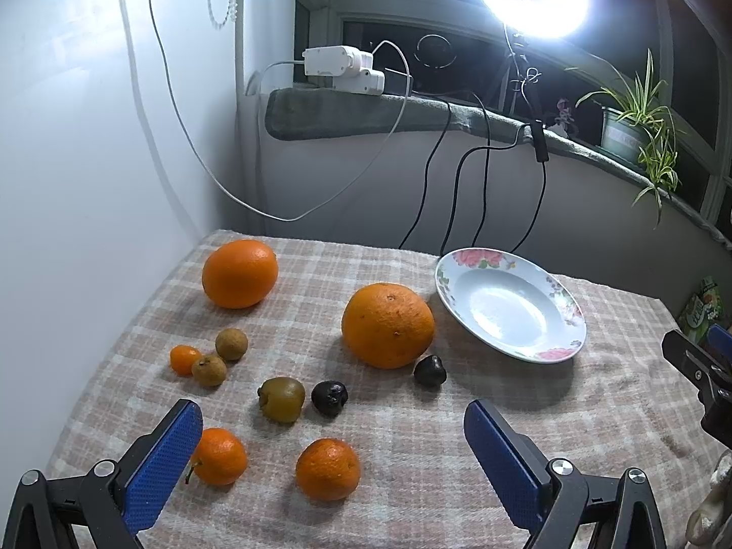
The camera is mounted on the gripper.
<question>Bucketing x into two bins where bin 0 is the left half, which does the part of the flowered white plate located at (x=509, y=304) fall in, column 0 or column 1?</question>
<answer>column 1</answer>
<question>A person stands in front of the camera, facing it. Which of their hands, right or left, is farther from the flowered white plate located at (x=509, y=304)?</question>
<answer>right</answer>
